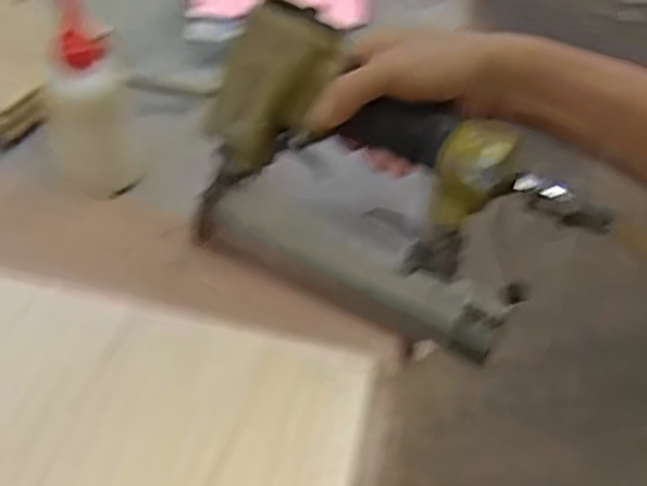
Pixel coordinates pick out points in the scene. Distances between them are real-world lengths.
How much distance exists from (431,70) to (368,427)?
0.211 metres

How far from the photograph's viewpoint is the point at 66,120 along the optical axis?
19.58 inches

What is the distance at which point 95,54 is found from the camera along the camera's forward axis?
0.487 meters

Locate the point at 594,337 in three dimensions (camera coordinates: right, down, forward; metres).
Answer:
(0.454, 0.159, 1.204)

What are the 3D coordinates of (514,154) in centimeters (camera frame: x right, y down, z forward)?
(11.1, -5.1, 41.6)

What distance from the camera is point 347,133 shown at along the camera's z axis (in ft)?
1.502

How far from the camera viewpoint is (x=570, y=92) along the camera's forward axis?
41.1 cm

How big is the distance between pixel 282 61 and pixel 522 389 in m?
0.941

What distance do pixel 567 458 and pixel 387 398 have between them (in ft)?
2.962

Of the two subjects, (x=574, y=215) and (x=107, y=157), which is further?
(x=107, y=157)

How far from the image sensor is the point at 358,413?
401mm

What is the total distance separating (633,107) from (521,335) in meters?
0.859

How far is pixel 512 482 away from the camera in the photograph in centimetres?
119.8

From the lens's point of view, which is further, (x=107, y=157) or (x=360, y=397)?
(x=107, y=157)

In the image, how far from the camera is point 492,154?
0.410 metres

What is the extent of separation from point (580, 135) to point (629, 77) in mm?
40

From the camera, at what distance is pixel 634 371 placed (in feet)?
3.939

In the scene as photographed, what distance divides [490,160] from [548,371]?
90.1 cm

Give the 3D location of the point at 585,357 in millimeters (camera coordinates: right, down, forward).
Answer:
(442, 193, 1212)

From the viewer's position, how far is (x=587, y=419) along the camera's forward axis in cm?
121.4

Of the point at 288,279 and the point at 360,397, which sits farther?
the point at 288,279

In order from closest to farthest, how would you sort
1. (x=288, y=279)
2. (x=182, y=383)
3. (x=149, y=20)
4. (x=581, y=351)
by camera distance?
(x=182, y=383)
(x=288, y=279)
(x=149, y=20)
(x=581, y=351)

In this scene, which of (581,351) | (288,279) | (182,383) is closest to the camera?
(182,383)
